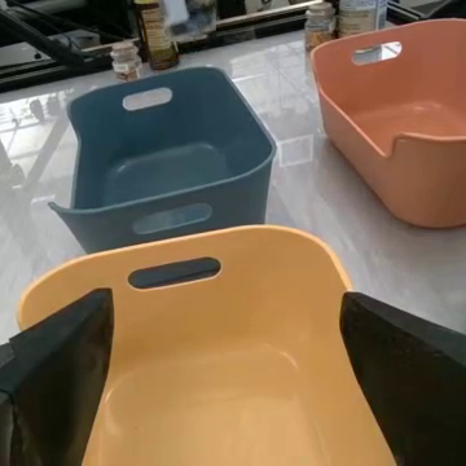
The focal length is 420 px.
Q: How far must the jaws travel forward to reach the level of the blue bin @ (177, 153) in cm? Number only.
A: 33.4
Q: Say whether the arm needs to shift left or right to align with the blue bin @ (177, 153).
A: left
